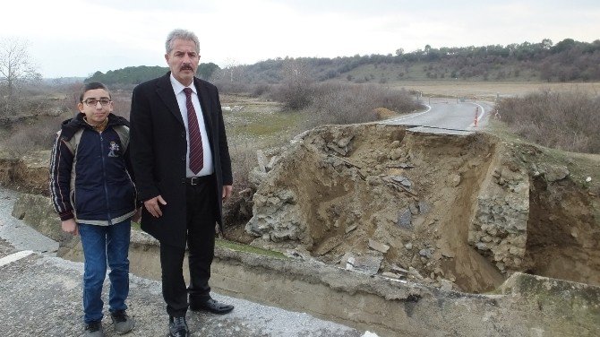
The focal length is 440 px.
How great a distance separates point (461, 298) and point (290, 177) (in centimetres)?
545

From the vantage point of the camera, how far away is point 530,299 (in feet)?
12.1

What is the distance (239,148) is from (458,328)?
520 inches

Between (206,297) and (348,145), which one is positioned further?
(348,145)

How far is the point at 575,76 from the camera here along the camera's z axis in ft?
172

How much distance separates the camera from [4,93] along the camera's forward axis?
31.0 metres

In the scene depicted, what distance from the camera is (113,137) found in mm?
3492

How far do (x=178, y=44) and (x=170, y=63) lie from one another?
16cm

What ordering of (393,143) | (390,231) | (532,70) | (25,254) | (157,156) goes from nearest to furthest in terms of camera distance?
1. (157,156)
2. (25,254)
3. (390,231)
4. (393,143)
5. (532,70)

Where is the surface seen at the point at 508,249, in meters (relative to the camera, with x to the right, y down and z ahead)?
(3.67, 1.43, 7.73)

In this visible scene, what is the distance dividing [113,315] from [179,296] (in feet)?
2.26

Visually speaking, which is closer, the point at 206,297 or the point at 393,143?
the point at 206,297

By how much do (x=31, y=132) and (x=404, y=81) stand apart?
65.2 metres

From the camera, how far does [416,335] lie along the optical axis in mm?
3721

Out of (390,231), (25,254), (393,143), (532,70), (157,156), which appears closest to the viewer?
(157,156)

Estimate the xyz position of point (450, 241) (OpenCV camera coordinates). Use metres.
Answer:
(2.83, 1.37, 8.24)

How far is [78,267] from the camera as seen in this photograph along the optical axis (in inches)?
197

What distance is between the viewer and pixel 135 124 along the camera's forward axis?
3252 mm

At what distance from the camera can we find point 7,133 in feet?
83.8

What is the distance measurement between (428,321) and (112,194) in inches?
111

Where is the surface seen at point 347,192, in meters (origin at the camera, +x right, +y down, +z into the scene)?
(1.03, 0.51, 9.44)

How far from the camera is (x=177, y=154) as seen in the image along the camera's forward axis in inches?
131

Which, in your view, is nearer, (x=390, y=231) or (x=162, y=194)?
(x=162, y=194)
